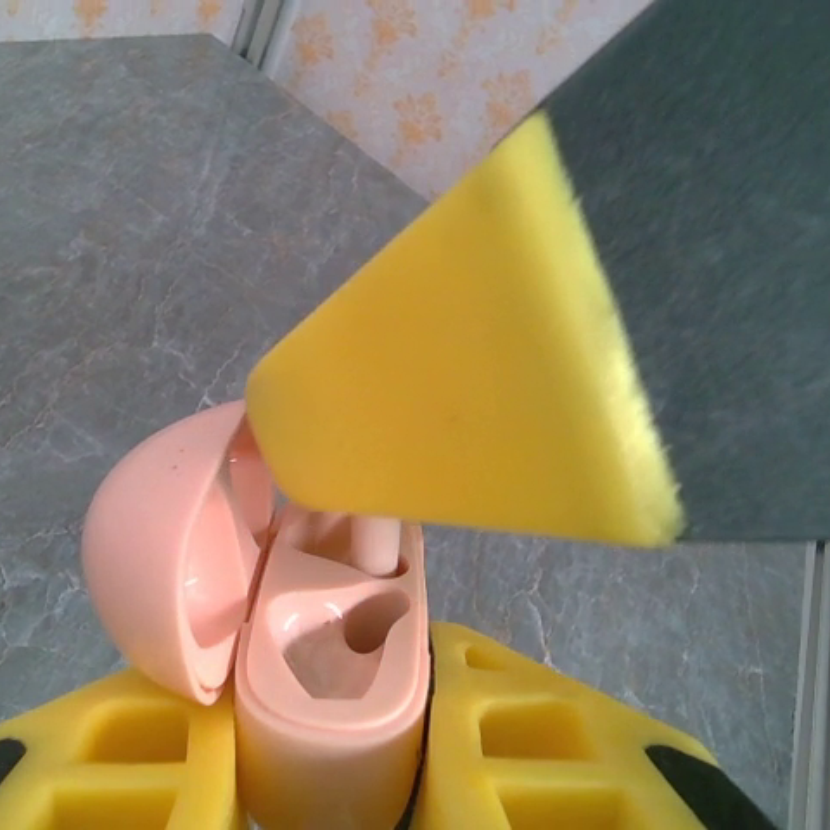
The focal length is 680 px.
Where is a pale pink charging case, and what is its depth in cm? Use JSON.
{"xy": [213, 587], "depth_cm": 7.1}
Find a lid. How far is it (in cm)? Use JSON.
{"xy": [178, 519], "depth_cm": 6.6}
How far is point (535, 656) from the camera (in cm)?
34.2
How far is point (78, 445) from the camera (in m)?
0.314
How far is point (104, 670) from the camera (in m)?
0.256
